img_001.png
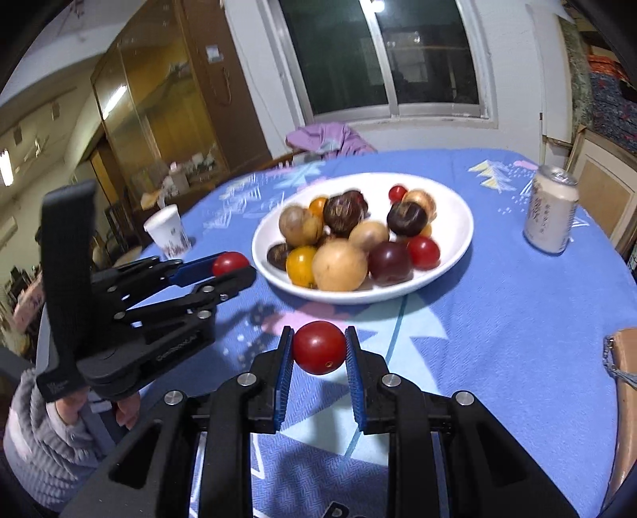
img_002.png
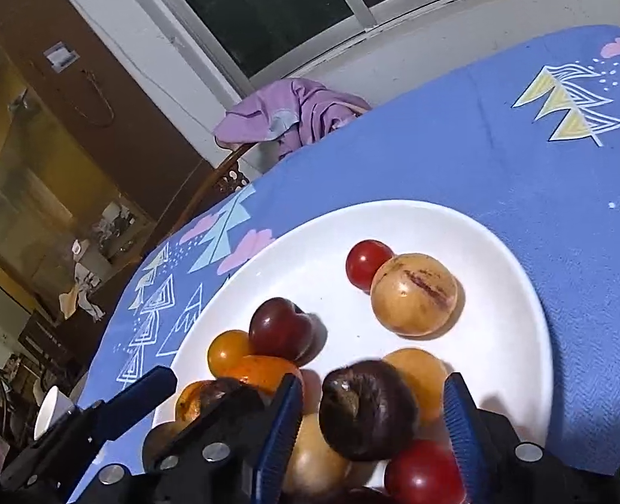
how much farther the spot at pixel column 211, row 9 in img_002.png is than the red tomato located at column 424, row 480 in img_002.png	105.1 cm
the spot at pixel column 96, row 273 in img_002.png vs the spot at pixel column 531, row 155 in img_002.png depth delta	101.1 cm
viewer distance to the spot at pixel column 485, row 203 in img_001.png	29.0 cm
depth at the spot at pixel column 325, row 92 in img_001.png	120.7 cm
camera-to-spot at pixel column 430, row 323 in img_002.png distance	16.4 cm
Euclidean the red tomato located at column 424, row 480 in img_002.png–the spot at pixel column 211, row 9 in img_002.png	152.4 cm
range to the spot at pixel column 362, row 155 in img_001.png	52.8 cm
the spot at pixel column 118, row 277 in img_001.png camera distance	14.4 cm
